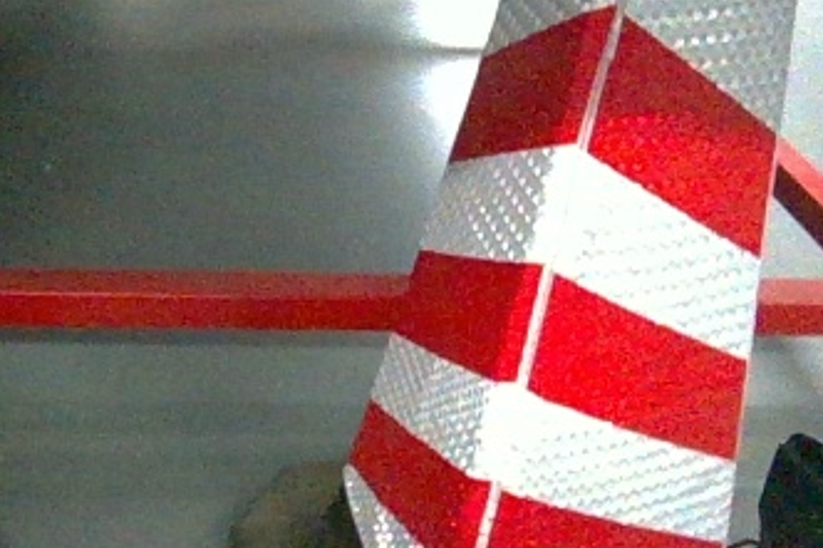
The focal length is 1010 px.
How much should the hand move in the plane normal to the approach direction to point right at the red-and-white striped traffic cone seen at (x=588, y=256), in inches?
Move the gripper 6.0 in to the right and 7.1 in down.
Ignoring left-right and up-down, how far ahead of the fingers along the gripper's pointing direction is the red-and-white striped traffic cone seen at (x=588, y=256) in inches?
Around 13.6 in to go.
